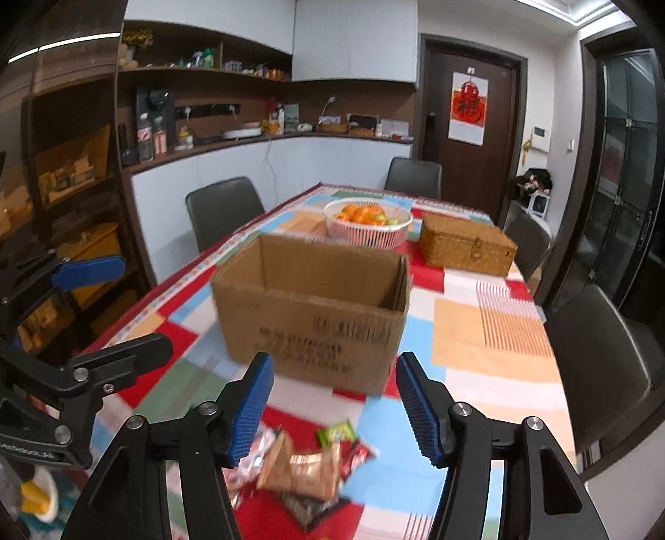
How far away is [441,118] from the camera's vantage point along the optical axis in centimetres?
199.8

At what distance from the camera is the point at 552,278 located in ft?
5.04

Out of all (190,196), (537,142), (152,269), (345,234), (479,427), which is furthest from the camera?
(537,142)

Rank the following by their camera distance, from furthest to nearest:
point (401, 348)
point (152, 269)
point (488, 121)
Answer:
point (488, 121), point (152, 269), point (401, 348)

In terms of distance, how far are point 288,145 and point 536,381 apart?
2.05m

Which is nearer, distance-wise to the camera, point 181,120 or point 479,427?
point 479,427

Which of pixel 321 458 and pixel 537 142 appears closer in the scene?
pixel 321 458

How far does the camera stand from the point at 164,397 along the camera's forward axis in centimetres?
29.9

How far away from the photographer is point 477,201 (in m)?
2.25

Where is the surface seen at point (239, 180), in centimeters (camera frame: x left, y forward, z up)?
(41.2, 108.4, 40.1)

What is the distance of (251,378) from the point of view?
0.312ft

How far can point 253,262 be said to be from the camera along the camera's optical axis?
0.40m

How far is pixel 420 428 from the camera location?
80 millimetres

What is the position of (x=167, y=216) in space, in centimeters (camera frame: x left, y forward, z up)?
(74.9, 102.0, 25.2)

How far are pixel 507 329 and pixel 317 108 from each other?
2.39 m

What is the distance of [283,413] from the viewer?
30.4 centimetres

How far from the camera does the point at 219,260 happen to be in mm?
630

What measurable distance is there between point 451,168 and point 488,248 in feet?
6.50

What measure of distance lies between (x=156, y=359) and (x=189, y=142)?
1.65 meters

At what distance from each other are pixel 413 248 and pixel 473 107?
2.08 metres

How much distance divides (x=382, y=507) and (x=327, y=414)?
0.14 m

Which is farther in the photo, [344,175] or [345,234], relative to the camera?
[344,175]

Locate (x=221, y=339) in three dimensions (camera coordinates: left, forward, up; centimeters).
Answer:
(18.9, 41.2, -11.6)
